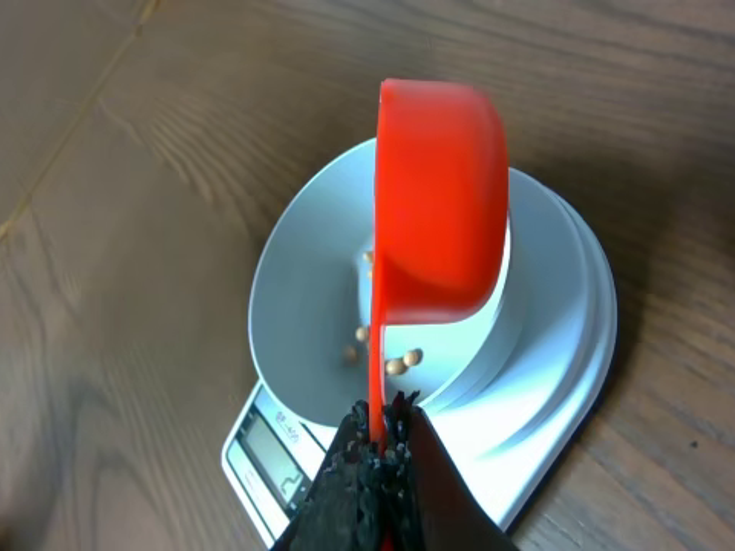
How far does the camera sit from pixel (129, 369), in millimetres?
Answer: Roughly 419 millimetres from the viewpoint.
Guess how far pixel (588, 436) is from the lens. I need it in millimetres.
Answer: Looks like 197 millimetres.
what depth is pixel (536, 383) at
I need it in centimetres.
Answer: The depth is 17.9 centimetres.
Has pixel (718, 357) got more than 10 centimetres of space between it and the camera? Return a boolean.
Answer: true
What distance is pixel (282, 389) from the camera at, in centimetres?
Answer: Looks like 19.2 centimetres.
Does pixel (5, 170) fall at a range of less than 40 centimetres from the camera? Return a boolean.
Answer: false
